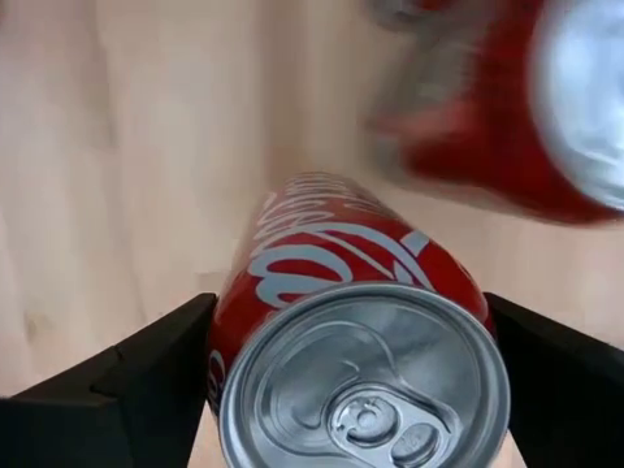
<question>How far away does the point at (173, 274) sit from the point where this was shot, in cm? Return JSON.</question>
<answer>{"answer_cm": 34.1}</answer>
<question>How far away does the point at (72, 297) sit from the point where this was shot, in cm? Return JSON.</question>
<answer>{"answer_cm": 33.3}</answer>
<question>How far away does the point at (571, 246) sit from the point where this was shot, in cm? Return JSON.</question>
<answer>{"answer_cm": 38.4}</answer>
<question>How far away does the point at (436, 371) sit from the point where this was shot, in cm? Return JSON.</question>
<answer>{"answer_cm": 7.8}</answer>
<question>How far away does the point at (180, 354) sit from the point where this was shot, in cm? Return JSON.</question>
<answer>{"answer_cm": 7.9}</answer>
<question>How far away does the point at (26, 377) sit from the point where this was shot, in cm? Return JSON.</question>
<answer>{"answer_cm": 33.9}</answer>
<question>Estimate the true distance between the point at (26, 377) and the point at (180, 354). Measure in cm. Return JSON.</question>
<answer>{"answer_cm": 34.4}</answer>
